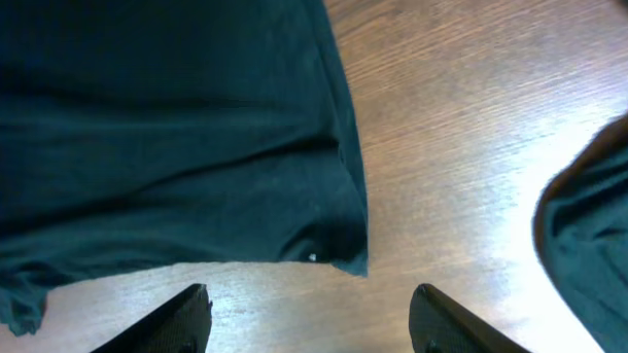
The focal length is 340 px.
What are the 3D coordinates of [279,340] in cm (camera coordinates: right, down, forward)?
(-3.3, 15.7, 31.8)

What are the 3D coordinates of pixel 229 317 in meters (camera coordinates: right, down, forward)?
(-0.083, 0.137, 0.322)

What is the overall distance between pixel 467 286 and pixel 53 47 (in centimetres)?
38.0

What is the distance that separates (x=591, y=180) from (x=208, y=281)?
30.8cm

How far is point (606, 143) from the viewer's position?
0.21 m

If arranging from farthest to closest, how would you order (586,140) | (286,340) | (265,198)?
(286,340) > (265,198) > (586,140)

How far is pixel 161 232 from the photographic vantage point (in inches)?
11.92

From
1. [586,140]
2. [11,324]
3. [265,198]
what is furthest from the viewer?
[11,324]

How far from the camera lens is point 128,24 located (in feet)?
0.80

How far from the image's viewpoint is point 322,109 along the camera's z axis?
23.8cm

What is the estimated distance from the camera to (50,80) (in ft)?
0.90

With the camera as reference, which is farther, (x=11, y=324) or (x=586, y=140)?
(x=11, y=324)

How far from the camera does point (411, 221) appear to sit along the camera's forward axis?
0.826 ft

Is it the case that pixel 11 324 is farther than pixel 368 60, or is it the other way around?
pixel 11 324

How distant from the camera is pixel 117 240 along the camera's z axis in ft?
1.04

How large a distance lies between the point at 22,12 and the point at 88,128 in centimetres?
9.7

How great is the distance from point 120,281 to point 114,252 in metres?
0.04

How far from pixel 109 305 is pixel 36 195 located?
13.4 cm

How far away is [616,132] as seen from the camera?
0.21 metres

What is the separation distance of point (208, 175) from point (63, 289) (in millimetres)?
241

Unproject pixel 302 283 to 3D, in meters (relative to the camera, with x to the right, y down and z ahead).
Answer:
(-0.010, 0.093, 0.291)

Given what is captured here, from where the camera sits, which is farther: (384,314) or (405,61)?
(384,314)

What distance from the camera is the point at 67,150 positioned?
0.29 meters
